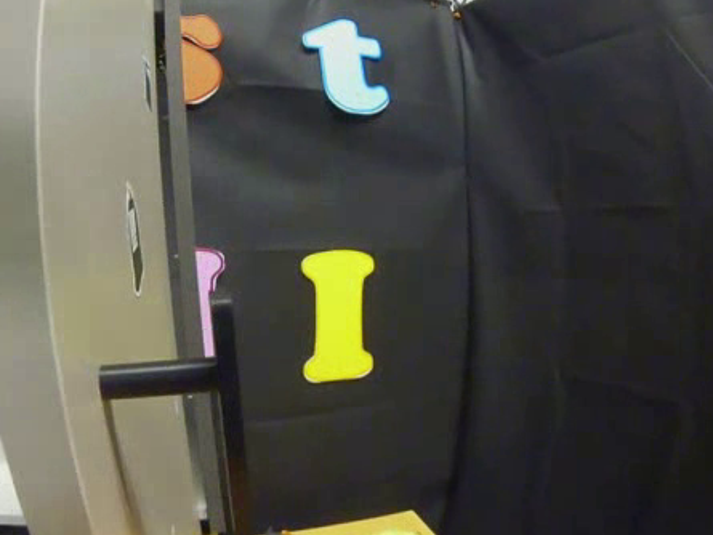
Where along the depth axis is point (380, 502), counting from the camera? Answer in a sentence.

In camera coordinates, point (380, 502) has a depth of 1104 millimeters.

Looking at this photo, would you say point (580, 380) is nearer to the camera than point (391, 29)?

Yes

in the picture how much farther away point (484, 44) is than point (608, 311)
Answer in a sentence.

Along the optical axis, point (484, 44) is offset behind point (608, 311) by 281 millimeters.

